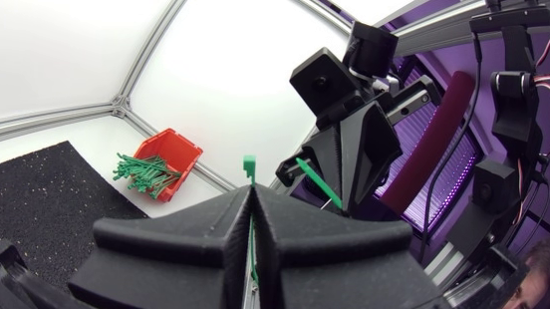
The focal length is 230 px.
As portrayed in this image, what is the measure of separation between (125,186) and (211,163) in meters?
0.386

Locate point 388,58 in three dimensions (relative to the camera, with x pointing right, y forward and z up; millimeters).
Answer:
(126, 208, 100)

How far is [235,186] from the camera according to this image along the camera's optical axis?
86.7cm

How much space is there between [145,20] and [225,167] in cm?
63.4

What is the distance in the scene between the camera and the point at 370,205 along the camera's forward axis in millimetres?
1063

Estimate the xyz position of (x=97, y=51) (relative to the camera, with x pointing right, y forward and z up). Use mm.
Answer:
(-534, 471, 299)

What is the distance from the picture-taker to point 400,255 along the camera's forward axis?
39mm

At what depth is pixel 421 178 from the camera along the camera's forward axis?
81.43 inches

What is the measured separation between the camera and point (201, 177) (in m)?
0.820

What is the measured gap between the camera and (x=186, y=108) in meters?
0.785

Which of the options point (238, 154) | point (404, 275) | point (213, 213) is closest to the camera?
point (404, 275)

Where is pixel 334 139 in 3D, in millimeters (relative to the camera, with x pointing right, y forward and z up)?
(43, 160, 11)

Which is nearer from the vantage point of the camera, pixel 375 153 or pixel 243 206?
pixel 243 206

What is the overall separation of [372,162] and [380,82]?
122 mm

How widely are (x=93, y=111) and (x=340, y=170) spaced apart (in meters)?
0.805

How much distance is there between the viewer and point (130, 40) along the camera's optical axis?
23.25 inches

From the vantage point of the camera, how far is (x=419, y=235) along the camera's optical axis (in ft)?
8.969

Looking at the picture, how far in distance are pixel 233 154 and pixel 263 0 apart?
0.593 meters

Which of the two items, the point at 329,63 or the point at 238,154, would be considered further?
the point at 238,154

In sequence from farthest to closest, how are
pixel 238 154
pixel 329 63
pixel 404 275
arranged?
pixel 238 154 > pixel 329 63 > pixel 404 275

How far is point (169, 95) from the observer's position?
2.522 feet

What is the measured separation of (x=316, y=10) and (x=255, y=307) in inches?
35.94

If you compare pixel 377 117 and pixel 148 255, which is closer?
pixel 148 255
